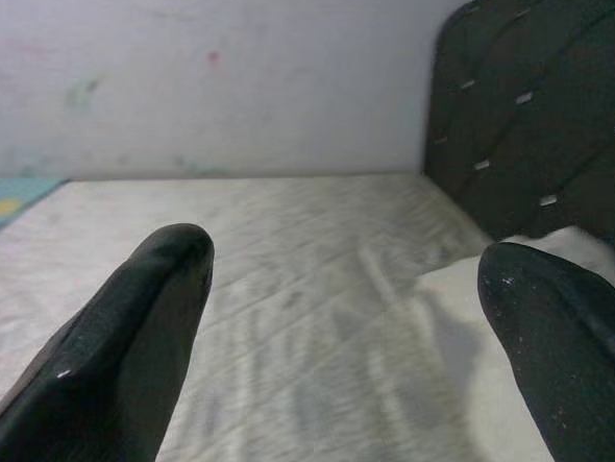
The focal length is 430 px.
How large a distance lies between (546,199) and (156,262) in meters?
0.878

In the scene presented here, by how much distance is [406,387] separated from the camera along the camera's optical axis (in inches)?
24.61

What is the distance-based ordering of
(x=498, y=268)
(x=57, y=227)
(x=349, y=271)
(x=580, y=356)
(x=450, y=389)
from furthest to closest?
(x=57, y=227) → (x=349, y=271) → (x=450, y=389) → (x=498, y=268) → (x=580, y=356)

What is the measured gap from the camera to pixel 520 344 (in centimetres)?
8.3

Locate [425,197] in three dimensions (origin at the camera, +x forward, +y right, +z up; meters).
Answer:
(1.260, 0.354, 0.100)

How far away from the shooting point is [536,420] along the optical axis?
0.079 metres

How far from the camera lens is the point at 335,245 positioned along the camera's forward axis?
1006 mm

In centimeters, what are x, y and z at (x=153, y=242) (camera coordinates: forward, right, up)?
(8.7, -3.1, -0.2)

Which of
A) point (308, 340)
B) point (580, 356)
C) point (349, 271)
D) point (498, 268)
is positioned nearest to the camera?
point (580, 356)

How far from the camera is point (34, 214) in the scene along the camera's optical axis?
1.174m

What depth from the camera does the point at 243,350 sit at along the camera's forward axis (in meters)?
0.693

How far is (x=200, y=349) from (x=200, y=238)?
64.9cm

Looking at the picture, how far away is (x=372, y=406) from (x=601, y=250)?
1.427ft

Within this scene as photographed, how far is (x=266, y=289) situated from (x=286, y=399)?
0.279 metres

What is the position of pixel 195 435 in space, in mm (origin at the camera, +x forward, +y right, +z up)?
(555, -145, -265)

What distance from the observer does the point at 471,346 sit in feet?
1.773

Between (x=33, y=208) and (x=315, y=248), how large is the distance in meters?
0.831

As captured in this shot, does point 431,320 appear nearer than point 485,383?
No

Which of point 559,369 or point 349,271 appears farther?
point 349,271

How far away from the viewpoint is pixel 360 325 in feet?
2.458

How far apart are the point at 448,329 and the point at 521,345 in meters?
0.549

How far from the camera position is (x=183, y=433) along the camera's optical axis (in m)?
0.557

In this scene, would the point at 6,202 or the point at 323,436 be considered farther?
the point at 6,202
